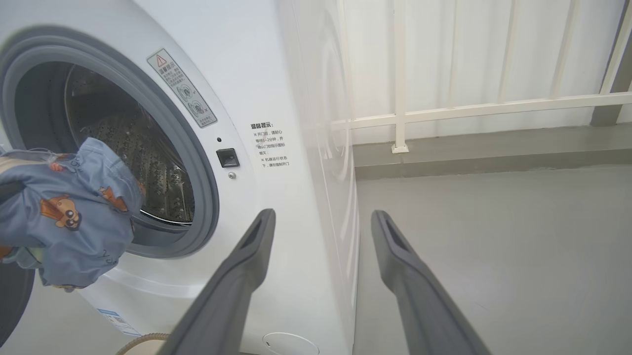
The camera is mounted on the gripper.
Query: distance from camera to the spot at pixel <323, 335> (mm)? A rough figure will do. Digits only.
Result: 388
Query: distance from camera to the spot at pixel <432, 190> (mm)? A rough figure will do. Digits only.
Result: 928
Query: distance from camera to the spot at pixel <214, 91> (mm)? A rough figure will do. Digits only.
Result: 214
